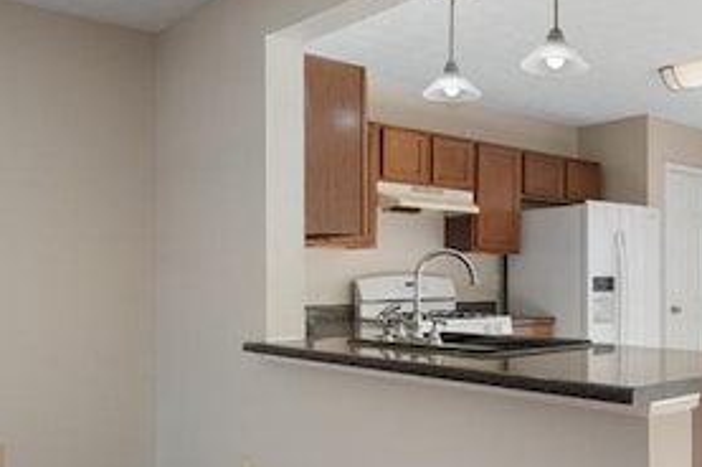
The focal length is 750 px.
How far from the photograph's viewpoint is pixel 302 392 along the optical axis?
2962 mm

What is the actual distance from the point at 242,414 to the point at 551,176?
9.72ft

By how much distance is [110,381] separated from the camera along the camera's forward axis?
410 cm

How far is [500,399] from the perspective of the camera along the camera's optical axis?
2054 millimetres

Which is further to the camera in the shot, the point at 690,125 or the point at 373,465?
the point at 690,125

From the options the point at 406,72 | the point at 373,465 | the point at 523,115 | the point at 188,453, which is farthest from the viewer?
the point at 523,115

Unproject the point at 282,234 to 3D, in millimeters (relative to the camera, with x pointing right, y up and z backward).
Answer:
(-245, -9, -3183)

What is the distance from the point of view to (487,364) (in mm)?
2053

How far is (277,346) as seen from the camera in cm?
296

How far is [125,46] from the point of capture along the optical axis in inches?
167

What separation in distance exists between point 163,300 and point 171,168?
0.67 metres

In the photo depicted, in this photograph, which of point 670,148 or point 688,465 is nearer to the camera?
point 688,465

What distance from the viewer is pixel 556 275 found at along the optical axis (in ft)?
16.1

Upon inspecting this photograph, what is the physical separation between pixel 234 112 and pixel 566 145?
3260 millimetres

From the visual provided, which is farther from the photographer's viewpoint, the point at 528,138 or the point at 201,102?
the point at 528,138

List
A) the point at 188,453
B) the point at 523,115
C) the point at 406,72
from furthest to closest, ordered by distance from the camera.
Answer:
the point at 523,115, the point at 406,72, the point at 188,453

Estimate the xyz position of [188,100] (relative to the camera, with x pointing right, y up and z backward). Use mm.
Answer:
(-730, 638, -3920)

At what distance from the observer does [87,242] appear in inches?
161

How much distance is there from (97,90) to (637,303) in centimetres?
359

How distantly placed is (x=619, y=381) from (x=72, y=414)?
3.11 meters

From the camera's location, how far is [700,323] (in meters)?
5.67

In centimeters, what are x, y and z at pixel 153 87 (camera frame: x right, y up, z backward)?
(-97, 76, -430)

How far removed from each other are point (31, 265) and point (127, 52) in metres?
1.17
